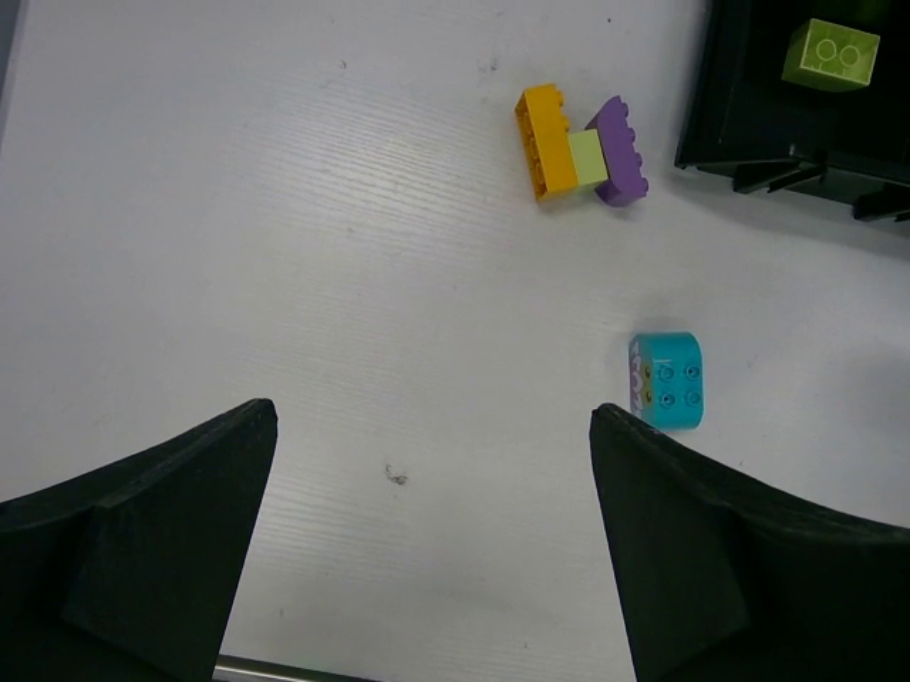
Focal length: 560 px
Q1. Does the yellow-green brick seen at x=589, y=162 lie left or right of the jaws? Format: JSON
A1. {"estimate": "right"}

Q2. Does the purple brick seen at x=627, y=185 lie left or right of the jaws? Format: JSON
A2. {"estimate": "right"}

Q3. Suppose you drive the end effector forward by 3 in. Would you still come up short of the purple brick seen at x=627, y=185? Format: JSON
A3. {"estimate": true}

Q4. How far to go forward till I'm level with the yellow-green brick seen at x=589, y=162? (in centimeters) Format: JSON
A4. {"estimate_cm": 21.7}

